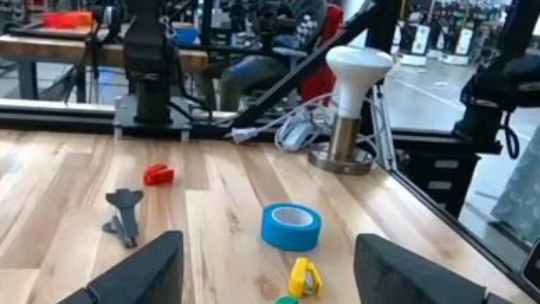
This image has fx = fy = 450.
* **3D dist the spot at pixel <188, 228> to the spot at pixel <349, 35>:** 19.9 in
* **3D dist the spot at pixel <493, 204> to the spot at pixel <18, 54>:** 129.7 in
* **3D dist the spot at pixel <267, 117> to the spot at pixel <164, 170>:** 9.5 in
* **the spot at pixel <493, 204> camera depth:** 135.2 in
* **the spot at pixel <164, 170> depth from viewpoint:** 22.1 in
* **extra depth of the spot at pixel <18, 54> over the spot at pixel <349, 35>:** 15.5 in
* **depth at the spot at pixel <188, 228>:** 18.2 in
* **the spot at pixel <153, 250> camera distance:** 3.6 in
